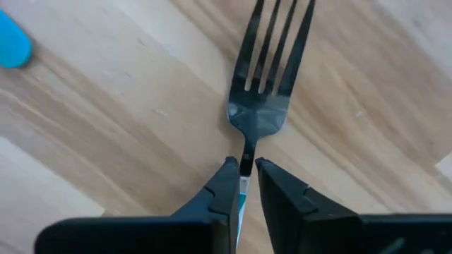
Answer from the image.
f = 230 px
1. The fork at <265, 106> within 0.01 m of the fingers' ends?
no
